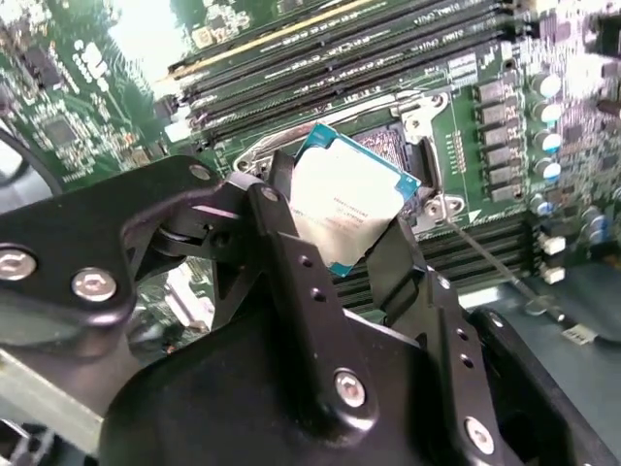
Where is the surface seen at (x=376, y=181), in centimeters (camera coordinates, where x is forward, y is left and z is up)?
(14.0, -2.5, 1.8)

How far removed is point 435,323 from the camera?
0.312ft

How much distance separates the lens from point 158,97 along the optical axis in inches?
6.19

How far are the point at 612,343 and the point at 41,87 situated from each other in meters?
0.29

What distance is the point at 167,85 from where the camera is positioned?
156 mm

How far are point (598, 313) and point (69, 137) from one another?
0.27 metres

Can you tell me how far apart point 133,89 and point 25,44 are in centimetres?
4.5

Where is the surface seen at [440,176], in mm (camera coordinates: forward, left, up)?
(188, -64, 27)

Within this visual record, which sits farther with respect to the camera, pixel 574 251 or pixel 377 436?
pixel 574 251

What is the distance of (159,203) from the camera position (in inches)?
3.37

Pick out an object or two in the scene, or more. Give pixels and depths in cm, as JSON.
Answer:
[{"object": "cpu", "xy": [348, 193], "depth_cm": 14.1}]

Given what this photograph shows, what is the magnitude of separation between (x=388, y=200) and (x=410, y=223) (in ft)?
0.21

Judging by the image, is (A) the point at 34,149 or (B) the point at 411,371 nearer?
(B) the point at 411,371

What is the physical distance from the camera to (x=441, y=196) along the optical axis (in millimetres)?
191

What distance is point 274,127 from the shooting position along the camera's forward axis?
175 mm

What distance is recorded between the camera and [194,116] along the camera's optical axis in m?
0.17

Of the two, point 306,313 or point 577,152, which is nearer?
point 306,313

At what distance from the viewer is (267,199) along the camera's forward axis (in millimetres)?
107
